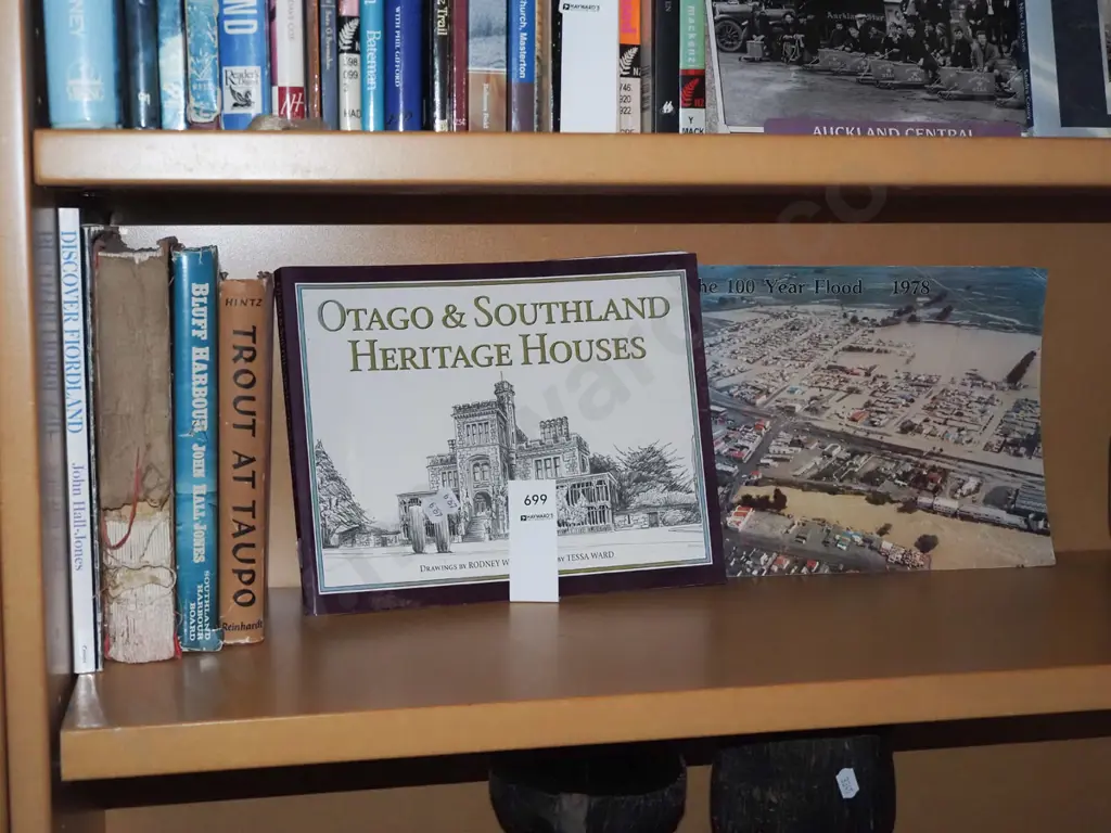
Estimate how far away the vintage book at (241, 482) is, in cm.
101.9
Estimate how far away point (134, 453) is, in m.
0.971
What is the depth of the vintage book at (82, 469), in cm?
97.8
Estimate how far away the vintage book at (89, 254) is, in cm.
98.1
